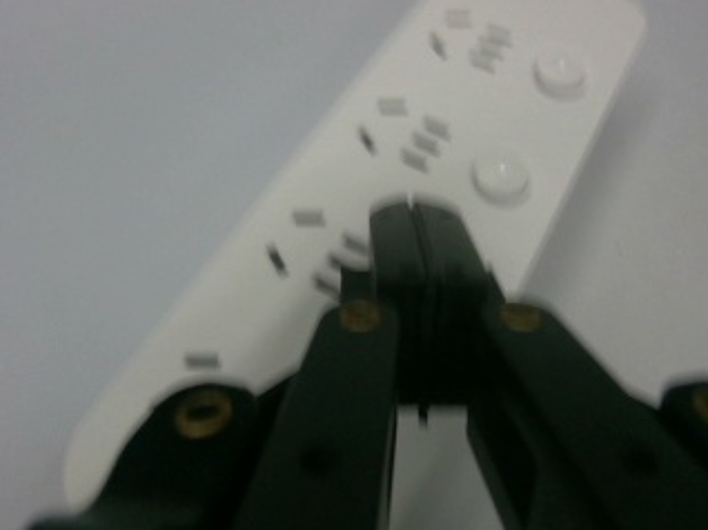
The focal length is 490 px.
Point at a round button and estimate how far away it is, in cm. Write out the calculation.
Position in the image: (499, 172)
Edges: (473, 180), (528, 180)
Size in pixels = 528 − 473 = 55 px
Real size ≈ 1.5 cm
Distance from the camera = focal length × real size ÷ size in pixels = 490 × 1.5 ÷ 55 = 13.4 cm
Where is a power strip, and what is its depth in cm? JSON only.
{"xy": [464, 123], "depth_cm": 13.7}
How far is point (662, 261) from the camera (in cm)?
15.0
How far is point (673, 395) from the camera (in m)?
0.06
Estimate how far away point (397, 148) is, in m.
0.13
